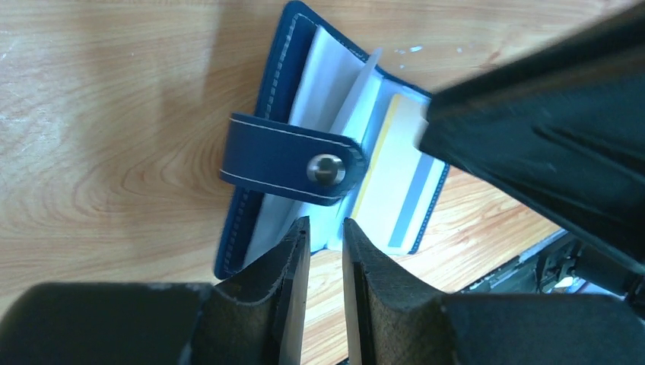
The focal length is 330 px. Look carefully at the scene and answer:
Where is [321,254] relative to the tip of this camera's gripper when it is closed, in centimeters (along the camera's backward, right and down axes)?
(-4.4, -0.3, 2.3)

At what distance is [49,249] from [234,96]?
0.289 ft

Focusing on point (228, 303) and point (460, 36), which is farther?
point (460, 36)

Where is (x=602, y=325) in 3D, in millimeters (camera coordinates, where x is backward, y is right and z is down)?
(-31, 27, 14)

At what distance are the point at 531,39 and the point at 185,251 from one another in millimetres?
271

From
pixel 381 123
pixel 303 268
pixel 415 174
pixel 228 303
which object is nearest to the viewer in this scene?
pixel 228 303

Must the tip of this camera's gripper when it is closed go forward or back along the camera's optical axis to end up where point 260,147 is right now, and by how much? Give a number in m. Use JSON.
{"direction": "back", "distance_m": 0.032}

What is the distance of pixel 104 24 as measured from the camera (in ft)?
0.346

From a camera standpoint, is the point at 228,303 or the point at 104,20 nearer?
the point at 228,303

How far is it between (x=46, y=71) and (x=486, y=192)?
28.4 centimetres

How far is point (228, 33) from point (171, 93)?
32 millimetres

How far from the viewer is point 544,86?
92 mm

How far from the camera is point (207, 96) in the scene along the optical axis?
0.427 feet

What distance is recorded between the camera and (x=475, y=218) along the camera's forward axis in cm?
28.0

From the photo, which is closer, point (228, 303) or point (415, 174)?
point (228, 303)

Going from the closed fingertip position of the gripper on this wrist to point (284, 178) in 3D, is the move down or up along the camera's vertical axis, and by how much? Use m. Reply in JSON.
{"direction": "up", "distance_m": 0.020}

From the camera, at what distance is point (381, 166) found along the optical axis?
18.0 centimetres

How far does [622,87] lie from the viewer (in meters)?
0.081

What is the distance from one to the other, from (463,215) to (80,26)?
26.2 centimetres

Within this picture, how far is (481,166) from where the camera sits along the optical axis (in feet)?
0.360

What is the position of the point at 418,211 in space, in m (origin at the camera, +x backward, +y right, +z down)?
(-0.211, 0.058, 0.017)

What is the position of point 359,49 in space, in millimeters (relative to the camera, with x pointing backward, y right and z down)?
(-158, 15, -66)

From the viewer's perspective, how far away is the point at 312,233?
166mm

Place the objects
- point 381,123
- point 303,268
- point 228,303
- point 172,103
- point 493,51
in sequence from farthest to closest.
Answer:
point 493,51 → point 381,123 → point 172,103 → point 303,268 → point 228,303

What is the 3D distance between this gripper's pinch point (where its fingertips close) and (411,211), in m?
0.079

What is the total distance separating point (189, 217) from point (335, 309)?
0.120 metres

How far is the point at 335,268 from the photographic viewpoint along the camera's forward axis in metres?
0.204
